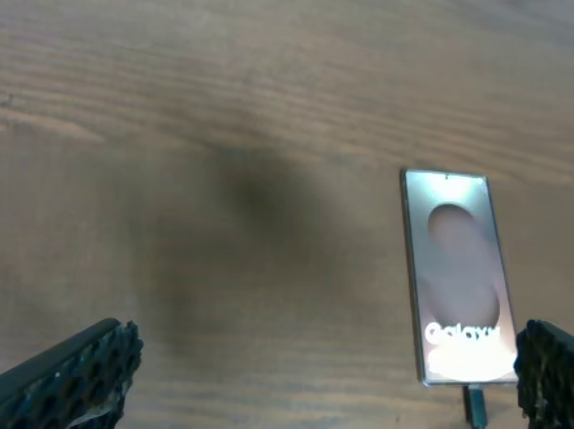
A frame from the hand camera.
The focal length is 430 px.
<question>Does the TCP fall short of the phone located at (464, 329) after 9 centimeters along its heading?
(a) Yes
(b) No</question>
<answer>(a) Yes</answer>
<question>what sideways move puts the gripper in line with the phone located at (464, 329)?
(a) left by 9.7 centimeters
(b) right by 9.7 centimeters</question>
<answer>(b) right by 9.7 centimeters</answer>
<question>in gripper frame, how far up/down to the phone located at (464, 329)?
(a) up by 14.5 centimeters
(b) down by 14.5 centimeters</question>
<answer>(b) down by 14.5 centimeters</answer>
